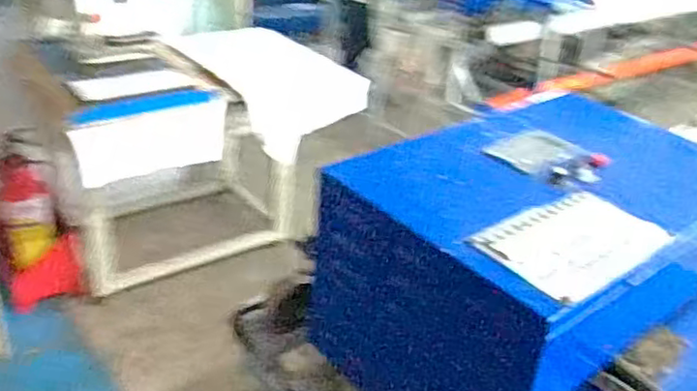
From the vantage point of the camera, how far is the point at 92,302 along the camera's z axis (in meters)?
2.126

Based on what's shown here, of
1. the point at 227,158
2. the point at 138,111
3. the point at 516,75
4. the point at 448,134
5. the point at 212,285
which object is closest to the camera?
the point at 448,134

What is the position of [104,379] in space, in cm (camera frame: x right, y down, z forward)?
(-71.9, 54.2, 191.9)

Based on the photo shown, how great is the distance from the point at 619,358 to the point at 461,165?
0.345m

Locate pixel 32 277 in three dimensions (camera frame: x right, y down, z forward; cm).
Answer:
(-102.1, 26.4, 210.7)

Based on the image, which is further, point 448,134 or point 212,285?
point 212,285

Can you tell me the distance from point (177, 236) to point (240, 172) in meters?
0.348

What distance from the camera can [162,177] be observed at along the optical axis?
2534mm

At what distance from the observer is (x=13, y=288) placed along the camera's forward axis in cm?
215.1

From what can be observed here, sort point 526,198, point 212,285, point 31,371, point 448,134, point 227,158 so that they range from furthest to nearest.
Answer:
point 227,158 → point 212,285 → point 31,371 → point 448,134 → point 526,198

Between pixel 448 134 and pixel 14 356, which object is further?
pixel 14 356

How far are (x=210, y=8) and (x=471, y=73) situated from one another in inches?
43.50

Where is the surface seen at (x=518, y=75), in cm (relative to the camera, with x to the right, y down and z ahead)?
(73.7, -52.3, 283.1)

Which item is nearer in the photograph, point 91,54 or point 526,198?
point 526,198

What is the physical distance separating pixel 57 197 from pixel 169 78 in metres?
0.688

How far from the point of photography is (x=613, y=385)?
86.3 centimetres

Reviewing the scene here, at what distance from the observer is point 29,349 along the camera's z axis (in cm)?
197.3

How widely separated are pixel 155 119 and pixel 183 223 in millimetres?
913

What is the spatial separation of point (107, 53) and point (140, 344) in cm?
88.6

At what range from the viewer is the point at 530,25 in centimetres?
260.6

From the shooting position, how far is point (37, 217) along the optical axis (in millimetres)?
2139

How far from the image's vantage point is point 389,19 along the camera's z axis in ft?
9.429

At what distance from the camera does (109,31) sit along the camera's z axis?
1.650 m
